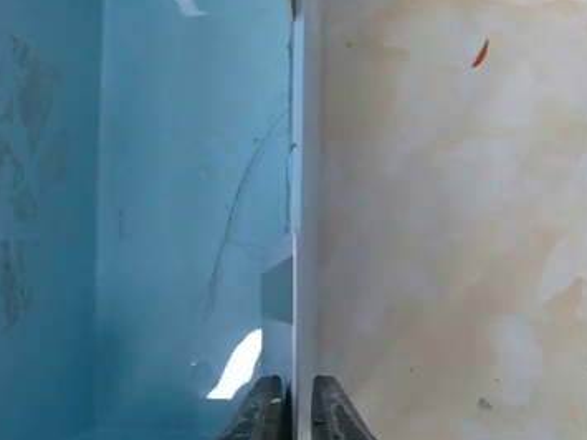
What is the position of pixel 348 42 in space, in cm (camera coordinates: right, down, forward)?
(1.7, -5.4, 22.5)

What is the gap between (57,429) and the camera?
193mm

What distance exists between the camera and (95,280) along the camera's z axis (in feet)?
0.73

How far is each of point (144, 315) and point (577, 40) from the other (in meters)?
0.15

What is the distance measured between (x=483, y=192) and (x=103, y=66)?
0.402ft

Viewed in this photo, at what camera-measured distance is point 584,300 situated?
0.21 meters

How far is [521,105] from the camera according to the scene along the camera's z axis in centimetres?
21.5

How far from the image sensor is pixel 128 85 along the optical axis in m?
0.23

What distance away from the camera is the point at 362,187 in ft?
0.72

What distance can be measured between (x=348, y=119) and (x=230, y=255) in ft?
0.18

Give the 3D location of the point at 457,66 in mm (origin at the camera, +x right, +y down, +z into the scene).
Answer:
(49, -45, 219)

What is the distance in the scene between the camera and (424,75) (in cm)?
22.0

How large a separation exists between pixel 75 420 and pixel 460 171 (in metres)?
0.14

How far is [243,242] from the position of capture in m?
0.22

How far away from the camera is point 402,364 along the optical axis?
21.2 centimetres

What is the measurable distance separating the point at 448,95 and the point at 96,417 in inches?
5.75

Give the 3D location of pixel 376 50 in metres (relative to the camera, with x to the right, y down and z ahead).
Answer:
(0.025, -0.051, 0.223)

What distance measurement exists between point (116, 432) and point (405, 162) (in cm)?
12.1
